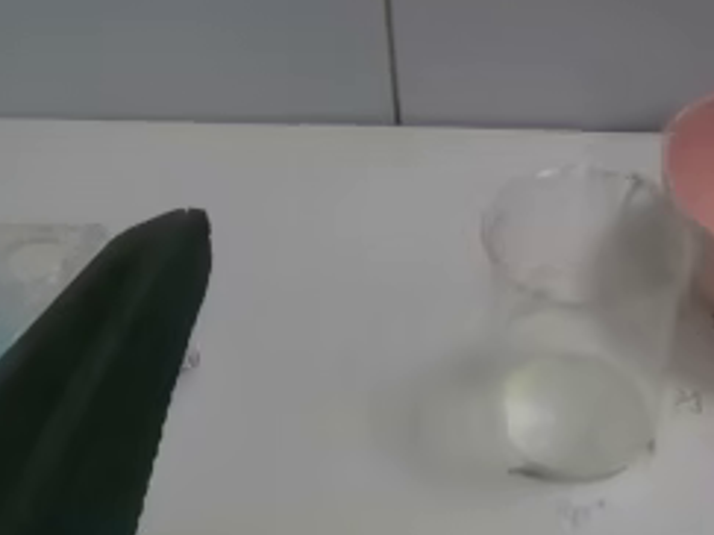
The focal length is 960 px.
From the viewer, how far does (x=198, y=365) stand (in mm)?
453

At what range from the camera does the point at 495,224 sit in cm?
36.6

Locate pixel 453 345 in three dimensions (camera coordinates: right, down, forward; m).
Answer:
(0.047, 0.037, 0.447)

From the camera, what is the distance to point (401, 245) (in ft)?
1.638

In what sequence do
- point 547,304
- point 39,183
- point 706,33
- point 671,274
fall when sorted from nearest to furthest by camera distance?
point 547,304
point 671,274
point 706,33
point 39,183

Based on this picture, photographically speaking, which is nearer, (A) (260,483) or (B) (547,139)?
(A) (260,483)

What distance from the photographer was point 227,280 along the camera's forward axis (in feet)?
1.616

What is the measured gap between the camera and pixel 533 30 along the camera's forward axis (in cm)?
52.6

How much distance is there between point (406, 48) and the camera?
0.545 m

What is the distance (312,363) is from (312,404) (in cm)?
2.4

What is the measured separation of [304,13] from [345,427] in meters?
0.244

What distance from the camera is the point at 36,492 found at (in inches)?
3.22

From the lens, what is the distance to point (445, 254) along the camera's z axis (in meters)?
0.492

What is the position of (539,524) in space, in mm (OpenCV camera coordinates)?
(74, 103, 375)

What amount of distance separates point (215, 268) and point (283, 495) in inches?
5.65

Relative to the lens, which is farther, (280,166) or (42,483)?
(280,166)

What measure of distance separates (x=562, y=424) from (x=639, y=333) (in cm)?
6.0

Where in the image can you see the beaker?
(574, 330)
